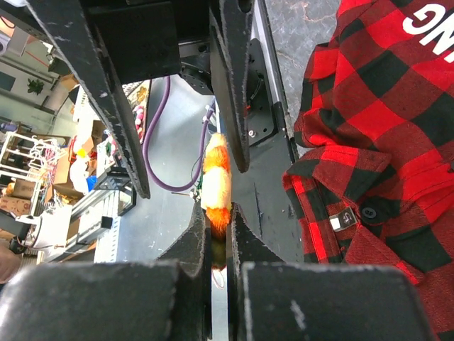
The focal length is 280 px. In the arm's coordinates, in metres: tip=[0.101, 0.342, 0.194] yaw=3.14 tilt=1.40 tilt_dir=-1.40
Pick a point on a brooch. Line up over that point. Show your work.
Brooch: at (216, 182)
Spot straight below the gripper: (350, 251)
Error right in the picture ≈ 0.018 m (as if seen from straight overhead; perspective puts the point's pixel left of the landing spot)
Error up in the picture ≈ 0.004 m
Picture right, in the arm's axes = (cos(yaw), sin(yaw)) = (cos(3.14), sin(3.14)) = (-1.000, 0.002)
Picture up, in the arm's axes = (-sin(yaw), cos(yaw)) = (-0.002, -1.000)
Move = error right × picture right + error up × picture up = 0.018 × (-1.000, 0.002) + 0.004 × (-0.002, -1.000) = (-0.018, -0.004) m
New position = tip + move = (0.101, 0.342) + (-0.018, -0.004) = (0.083, 0.338) m
Length of the move = √((-0.018)² + (-0.004)²) = 0.018 m
Lined up before moving (within 0.02 m)? 0.018 < 0.02, so yes
